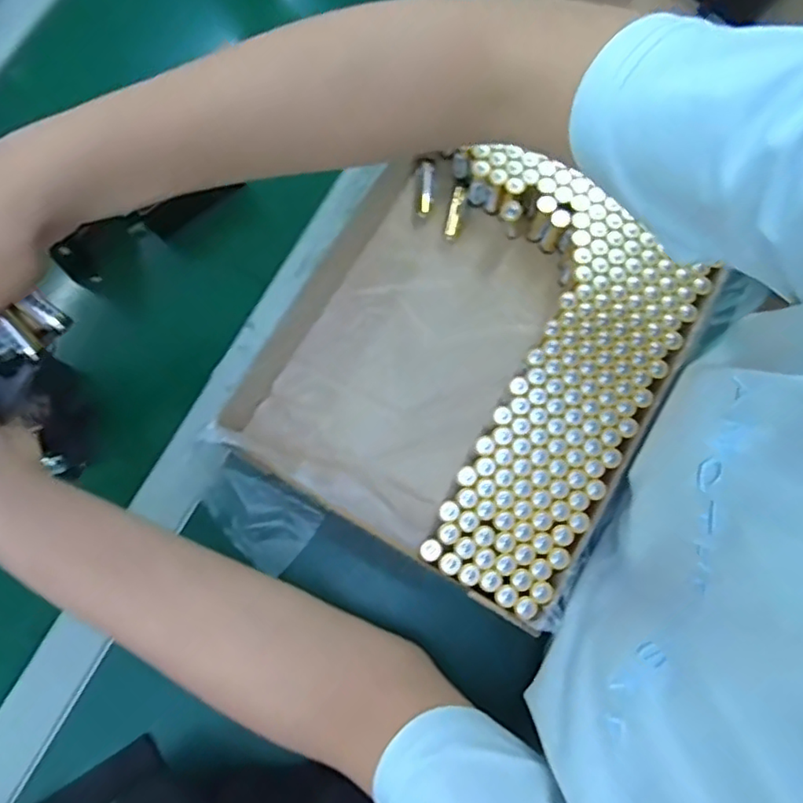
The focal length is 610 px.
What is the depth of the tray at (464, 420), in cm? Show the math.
Opposite edges: (593, 182), (376, 539)
Physical size ≈ 30.6 cm
Size in pixels = √((593 - 376)² + (539 - 182)²) = 418 px
Distance from the camera = focal length · physical size / size in pixels = 610 · 30.6 / 418 = 44.7 cm
